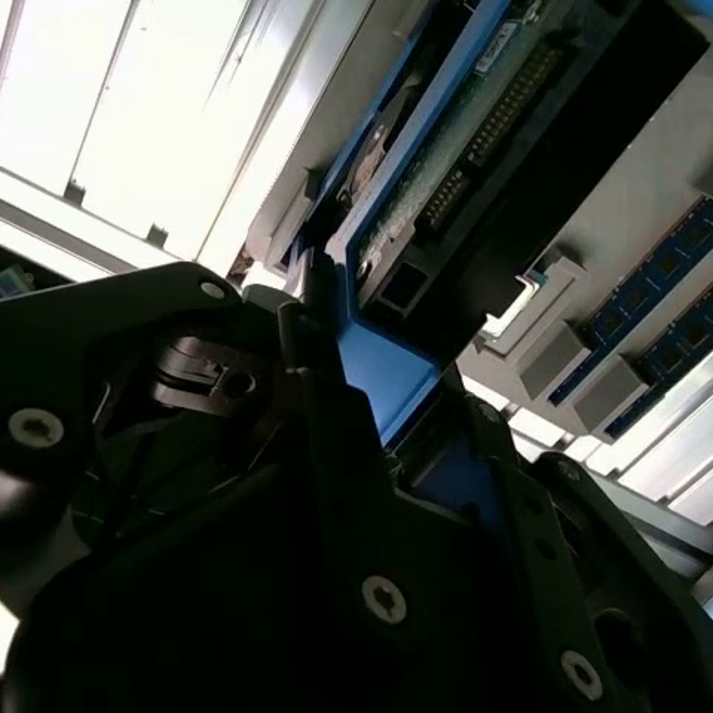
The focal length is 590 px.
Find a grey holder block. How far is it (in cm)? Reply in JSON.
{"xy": [612, 392], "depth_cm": 27.8}
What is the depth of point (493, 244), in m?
0.11
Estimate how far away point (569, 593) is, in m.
0.08
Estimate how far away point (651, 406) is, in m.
0.27
